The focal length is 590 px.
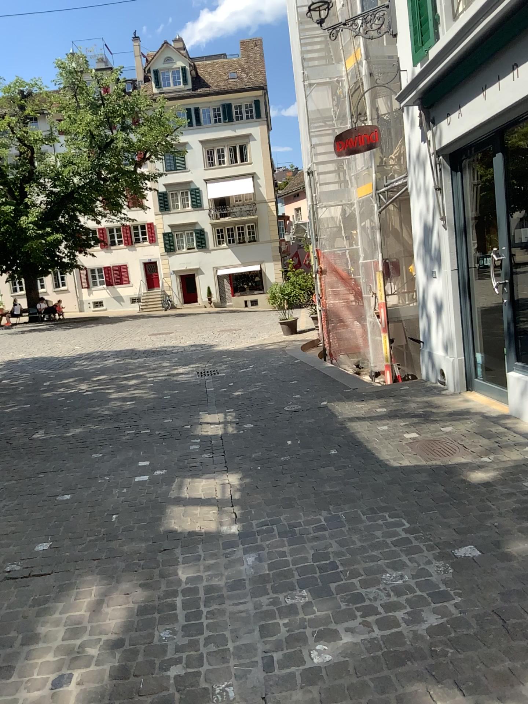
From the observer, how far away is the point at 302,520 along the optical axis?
3469 mm

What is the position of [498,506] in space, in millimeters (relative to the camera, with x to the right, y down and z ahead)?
(1291, 866, 3277)

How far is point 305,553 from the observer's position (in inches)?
120

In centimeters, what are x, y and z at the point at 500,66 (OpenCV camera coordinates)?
(179, -216, 449)

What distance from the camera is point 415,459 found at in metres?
4.25

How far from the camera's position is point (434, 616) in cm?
236

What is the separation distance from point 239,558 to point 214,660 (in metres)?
0.82

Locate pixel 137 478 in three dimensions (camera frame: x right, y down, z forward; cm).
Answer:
(-98, 99, 455)

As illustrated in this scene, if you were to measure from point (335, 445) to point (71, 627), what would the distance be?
108 inches

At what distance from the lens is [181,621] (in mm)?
2539

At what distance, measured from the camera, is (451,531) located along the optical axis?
306 centimetres

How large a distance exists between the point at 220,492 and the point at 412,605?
74.8 inches

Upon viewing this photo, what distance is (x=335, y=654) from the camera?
2215 millimetres

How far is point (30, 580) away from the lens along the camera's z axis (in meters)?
3.04

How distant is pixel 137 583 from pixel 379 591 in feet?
3.88

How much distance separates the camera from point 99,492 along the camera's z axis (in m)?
4.32
